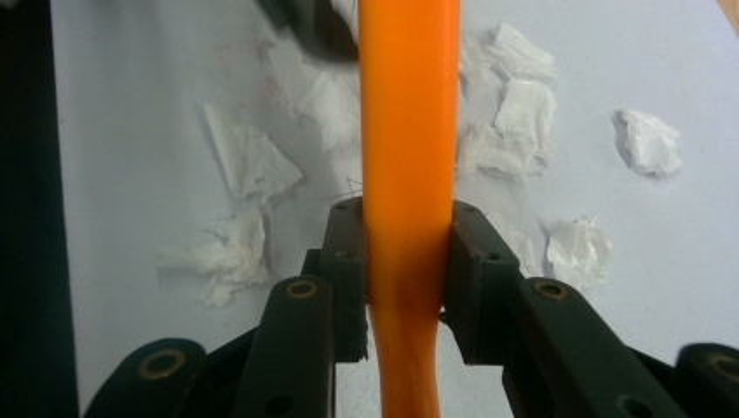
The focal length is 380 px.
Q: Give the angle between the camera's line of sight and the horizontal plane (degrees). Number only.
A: 70
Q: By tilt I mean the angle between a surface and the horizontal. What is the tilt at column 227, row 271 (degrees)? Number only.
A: 1
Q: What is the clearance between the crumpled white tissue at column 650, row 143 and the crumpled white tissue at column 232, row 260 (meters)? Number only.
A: 0.241
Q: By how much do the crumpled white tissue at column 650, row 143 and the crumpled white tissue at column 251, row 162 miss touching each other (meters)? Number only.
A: 0.219
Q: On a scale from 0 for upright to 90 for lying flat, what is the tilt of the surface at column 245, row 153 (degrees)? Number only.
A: 89
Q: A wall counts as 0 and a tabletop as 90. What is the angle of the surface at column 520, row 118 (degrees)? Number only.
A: 89
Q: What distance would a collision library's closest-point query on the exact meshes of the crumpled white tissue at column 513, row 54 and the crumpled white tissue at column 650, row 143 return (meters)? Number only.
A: 0.053
